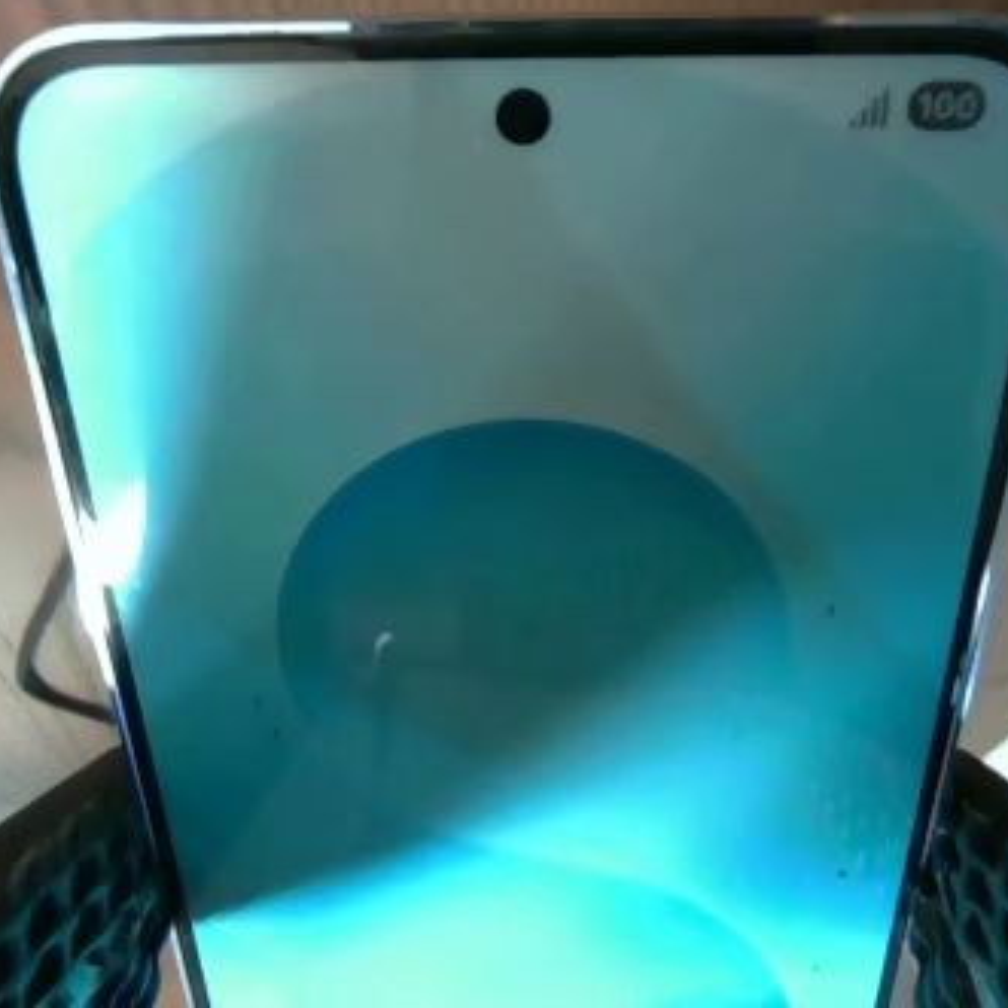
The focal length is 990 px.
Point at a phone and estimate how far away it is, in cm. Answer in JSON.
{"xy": [534, 309], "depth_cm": 7.0}
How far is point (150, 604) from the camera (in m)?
0.081
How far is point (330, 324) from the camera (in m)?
0.071
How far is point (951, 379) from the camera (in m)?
0.070
